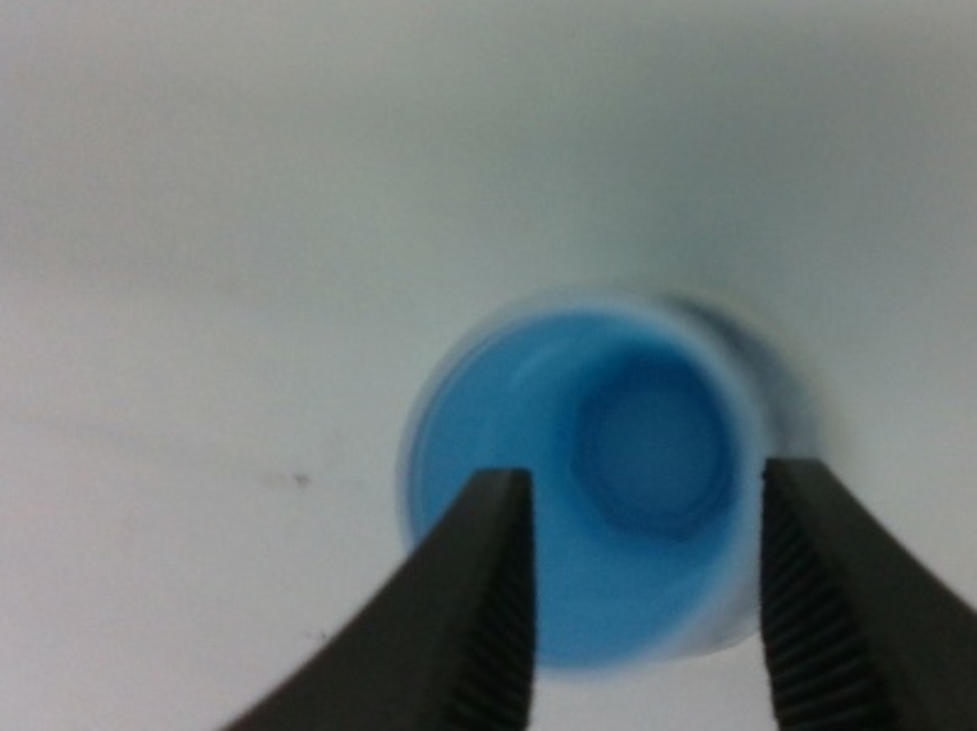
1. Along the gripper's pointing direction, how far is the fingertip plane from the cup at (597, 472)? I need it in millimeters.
134 mm.
